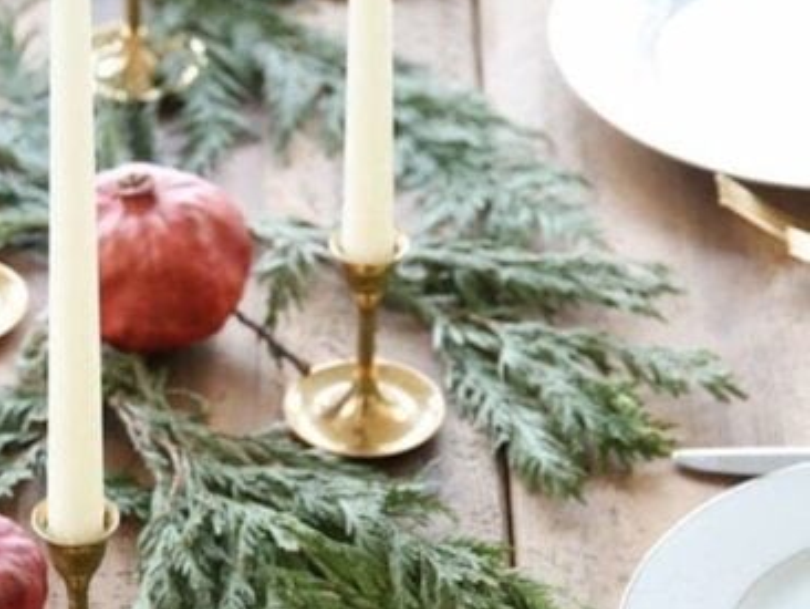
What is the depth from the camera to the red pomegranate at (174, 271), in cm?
129.1
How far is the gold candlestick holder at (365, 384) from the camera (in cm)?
128.4
